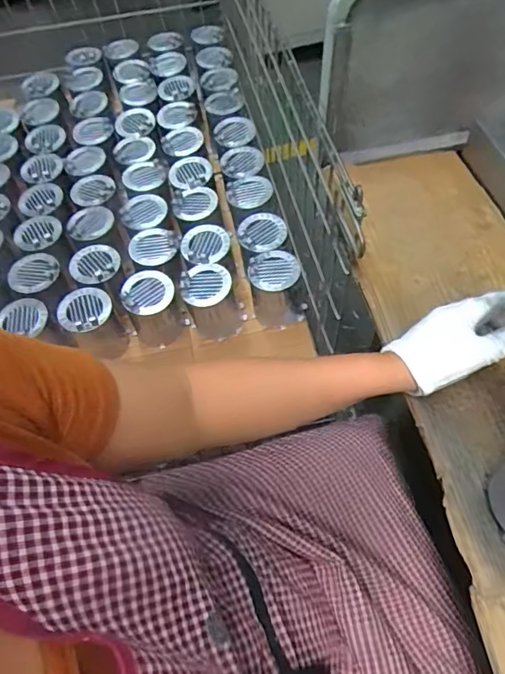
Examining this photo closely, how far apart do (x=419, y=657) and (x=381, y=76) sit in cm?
69.0

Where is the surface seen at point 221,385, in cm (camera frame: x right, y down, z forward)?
(-2.8, 4.4, 43.3)

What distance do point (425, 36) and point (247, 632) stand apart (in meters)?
0.666

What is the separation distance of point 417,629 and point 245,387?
0.356 metres

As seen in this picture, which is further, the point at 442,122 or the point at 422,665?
the point at 442,122

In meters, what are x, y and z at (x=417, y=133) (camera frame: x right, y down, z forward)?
(0.246, -0.303, 0.710)

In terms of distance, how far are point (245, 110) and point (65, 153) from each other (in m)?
0.390

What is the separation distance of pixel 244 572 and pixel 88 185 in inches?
31.08

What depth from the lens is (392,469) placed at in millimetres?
677

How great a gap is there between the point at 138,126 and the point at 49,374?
0.862m

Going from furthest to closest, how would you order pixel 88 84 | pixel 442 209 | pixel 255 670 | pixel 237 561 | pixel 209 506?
pixel 88 84, pixel 442 209, pixel 209 506, pixel 237 561, pixel 255 670

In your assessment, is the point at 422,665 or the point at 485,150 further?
the point at 485,150

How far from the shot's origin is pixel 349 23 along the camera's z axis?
0.528 meters

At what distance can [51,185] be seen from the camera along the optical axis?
939 mm

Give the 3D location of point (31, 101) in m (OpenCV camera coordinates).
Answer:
(-0.514, -0.546, 1.106)

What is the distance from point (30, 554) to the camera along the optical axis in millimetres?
236

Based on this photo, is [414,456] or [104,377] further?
[414,456]

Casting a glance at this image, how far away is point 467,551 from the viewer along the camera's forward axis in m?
0.412

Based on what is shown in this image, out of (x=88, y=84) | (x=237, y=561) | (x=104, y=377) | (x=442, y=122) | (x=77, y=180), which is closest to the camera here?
(x=104, y=377)

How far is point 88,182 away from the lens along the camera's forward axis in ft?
3.102

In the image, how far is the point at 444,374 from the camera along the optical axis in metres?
0.439

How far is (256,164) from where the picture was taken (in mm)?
937

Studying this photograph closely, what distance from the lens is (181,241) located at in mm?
852
